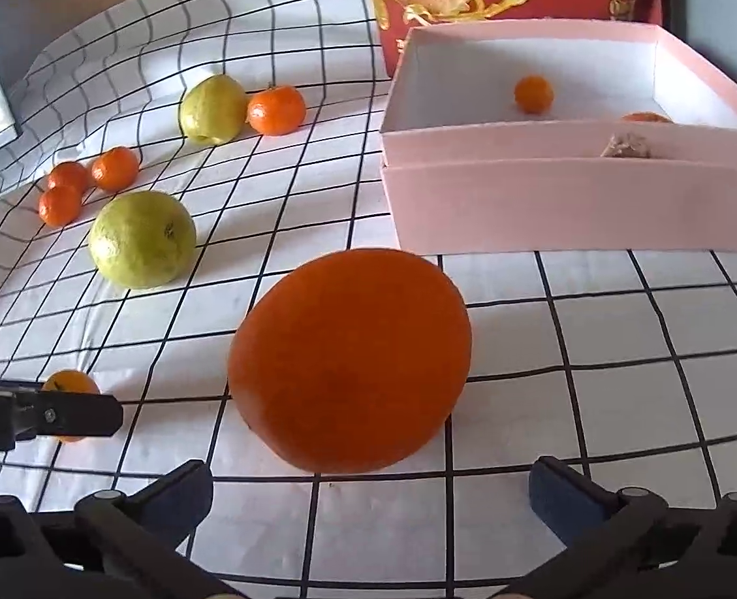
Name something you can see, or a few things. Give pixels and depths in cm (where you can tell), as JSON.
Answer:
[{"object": "small citrus", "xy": [66, 381]}, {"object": "large orange", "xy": [351, 358], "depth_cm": 13.1}, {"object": "mandarin", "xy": [533, 93], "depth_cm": 31.9}, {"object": "open pink box", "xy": [579, 202], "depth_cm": 20.3}]

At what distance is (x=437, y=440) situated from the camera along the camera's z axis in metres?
0.17

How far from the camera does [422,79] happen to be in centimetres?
34.0

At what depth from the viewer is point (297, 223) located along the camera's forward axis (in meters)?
0.29

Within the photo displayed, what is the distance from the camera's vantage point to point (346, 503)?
0.16 m

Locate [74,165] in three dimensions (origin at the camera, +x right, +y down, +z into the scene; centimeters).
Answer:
(-30.0, -14.5, 42.3)

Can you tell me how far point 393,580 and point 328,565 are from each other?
0.02m

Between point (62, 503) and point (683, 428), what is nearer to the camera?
point (683, 428)

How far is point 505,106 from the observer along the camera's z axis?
13.37 inches

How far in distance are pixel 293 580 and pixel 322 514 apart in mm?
26

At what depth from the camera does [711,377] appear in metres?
0.16

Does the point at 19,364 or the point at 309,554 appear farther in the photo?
the point at 19,364

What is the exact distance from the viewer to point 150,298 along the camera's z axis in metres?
0.27

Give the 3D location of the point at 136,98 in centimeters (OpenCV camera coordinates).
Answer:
(-24.8, -22.3, 45.3)

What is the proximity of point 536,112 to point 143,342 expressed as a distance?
1.000 ft

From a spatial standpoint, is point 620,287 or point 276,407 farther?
point 620,287

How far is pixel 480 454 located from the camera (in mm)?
161

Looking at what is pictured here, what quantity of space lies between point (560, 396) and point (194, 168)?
350 millimetres
